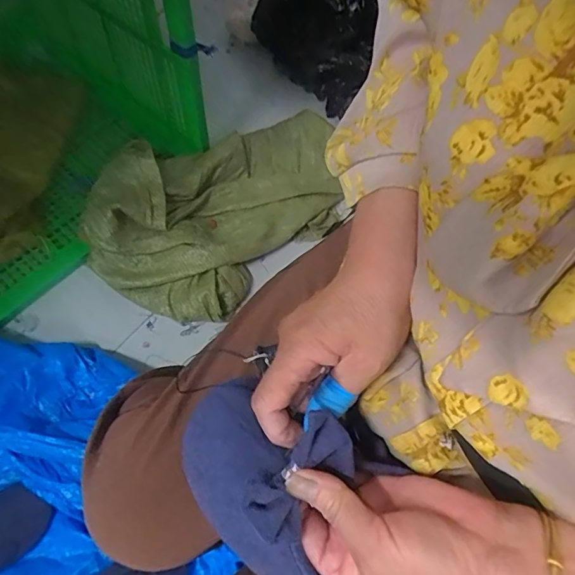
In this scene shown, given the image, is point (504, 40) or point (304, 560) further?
point (304, 560)

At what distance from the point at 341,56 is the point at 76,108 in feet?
1.991

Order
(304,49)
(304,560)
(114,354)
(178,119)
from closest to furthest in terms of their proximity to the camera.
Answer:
(304,560)
(114,354)
(178,119)
(304,49)

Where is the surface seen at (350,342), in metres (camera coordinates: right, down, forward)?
(0.036, 0.032, 0.267)

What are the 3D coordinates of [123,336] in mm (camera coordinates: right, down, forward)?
(-303, 91, 851)

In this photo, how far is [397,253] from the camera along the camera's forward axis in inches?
10.95

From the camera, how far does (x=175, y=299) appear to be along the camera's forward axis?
869mm

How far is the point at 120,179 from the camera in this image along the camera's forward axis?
0.888m

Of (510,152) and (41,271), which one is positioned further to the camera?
(41,271)

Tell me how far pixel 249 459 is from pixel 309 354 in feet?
0.239

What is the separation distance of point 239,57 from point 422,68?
1.001 m

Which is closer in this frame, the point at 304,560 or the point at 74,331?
the point at 304,560

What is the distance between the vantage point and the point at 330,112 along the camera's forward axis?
1.114 metres

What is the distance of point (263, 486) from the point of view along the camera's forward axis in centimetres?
24.9

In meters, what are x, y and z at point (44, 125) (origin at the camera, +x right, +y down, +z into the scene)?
(-0.565, -0.375, 1.069)

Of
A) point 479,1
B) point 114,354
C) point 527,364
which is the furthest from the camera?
point 114,354

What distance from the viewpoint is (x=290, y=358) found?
0.267 meters

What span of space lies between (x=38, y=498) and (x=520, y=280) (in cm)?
75.7

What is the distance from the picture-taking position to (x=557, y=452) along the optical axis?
17.9 cm

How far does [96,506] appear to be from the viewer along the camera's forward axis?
1.030ft

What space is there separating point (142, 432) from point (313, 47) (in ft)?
3.540

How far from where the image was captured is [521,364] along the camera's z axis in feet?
0.578

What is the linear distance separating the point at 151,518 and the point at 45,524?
0.510 m
